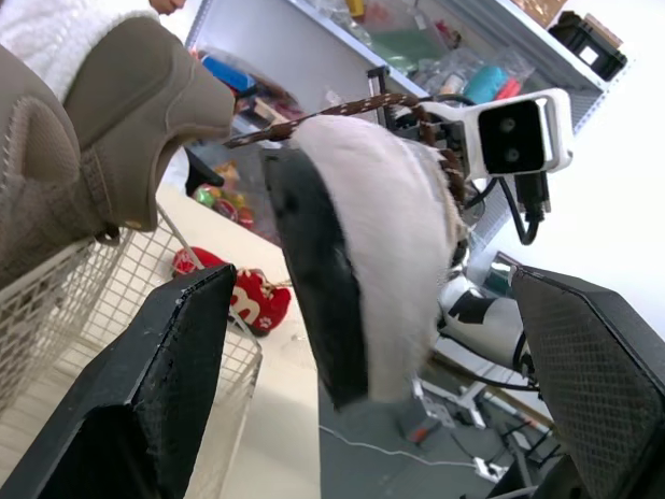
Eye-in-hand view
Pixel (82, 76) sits 19.5 centimeters from the camera.
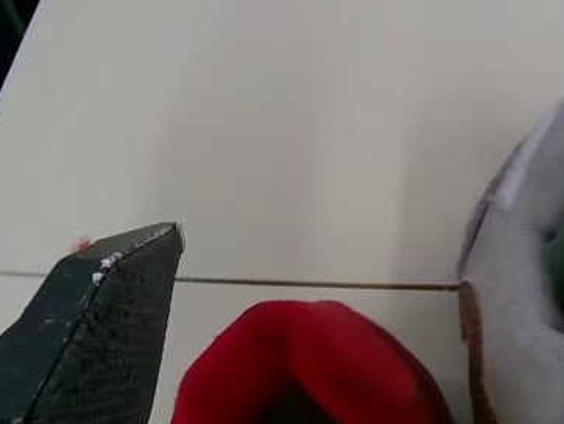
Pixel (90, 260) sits 7.8 centimeters from the camera.
